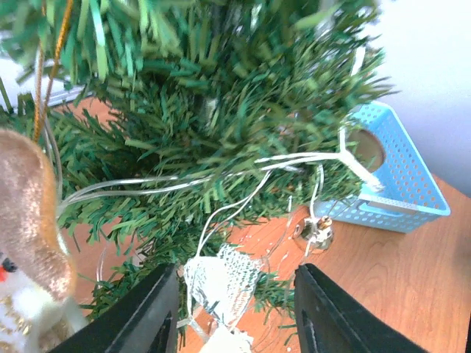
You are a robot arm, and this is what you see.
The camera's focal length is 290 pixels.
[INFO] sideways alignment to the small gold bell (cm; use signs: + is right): +7.7
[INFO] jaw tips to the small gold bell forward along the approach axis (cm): 15.3
